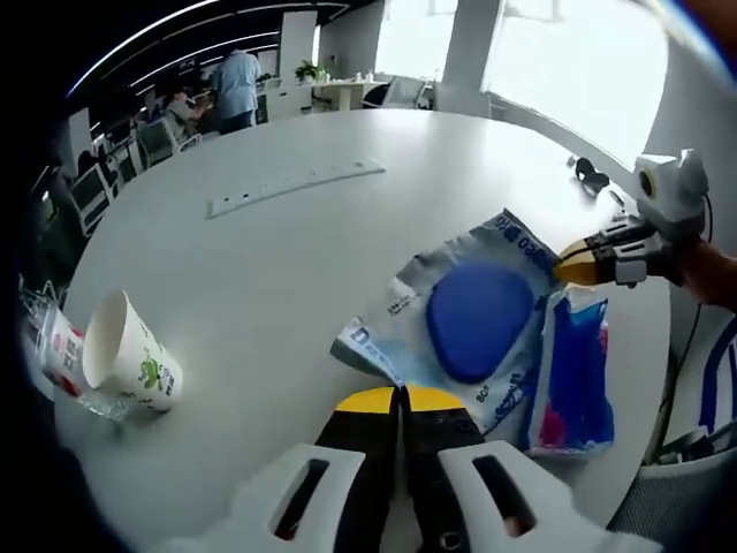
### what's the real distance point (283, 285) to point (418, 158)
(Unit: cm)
37.1 cm

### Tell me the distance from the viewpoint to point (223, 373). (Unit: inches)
5.8 in

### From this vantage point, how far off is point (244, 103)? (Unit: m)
1.495 m

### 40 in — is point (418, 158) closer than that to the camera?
yes

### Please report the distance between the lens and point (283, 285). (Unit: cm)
21.0 cm

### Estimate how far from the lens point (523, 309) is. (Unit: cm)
18.2 cm

